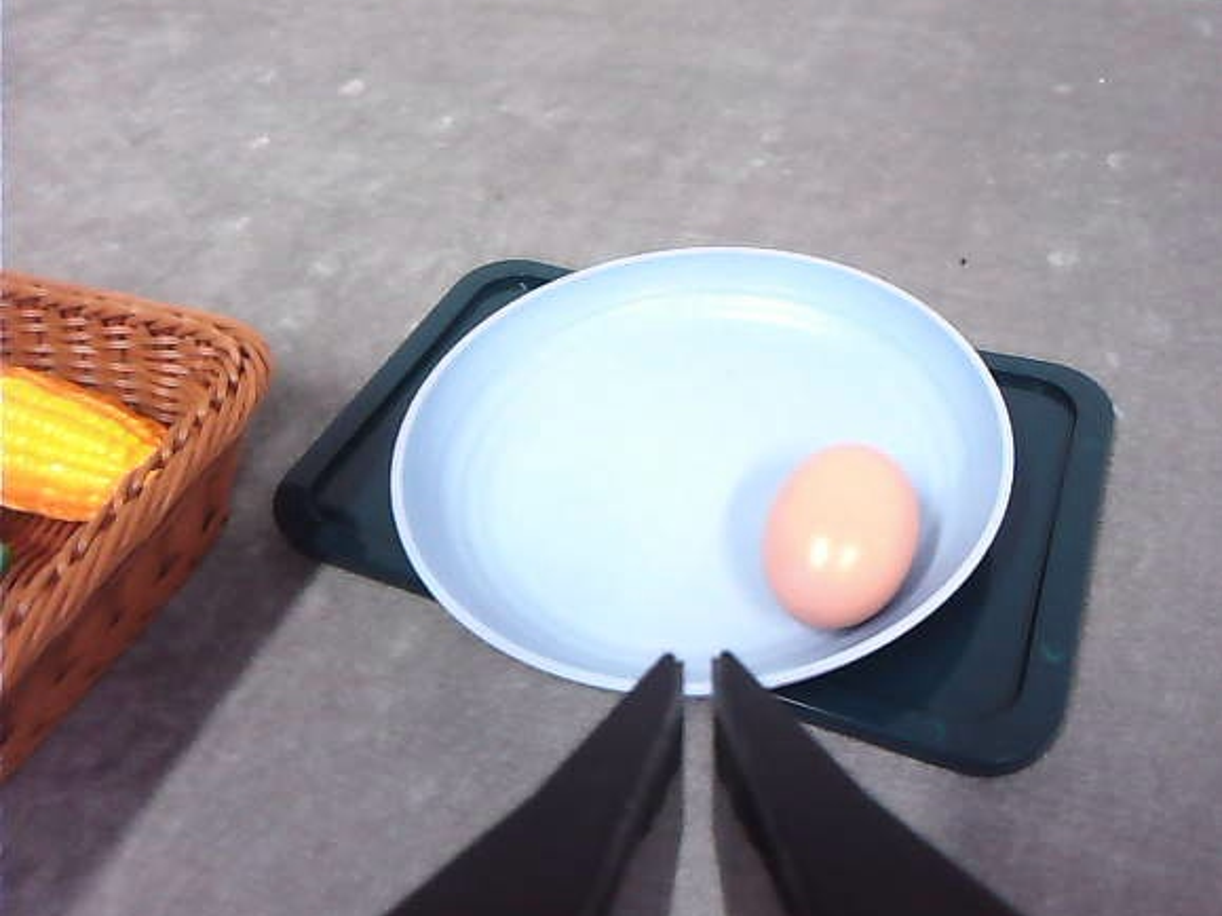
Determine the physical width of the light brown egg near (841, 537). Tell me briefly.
Something like 4.3 cm.

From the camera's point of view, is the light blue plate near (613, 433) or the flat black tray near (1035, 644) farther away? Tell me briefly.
That would be the light blue plate.

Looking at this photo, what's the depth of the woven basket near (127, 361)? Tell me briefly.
The woven basket near (127, 361) sits about 33.2 cm away.

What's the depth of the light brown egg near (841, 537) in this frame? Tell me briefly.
26.4 cm.

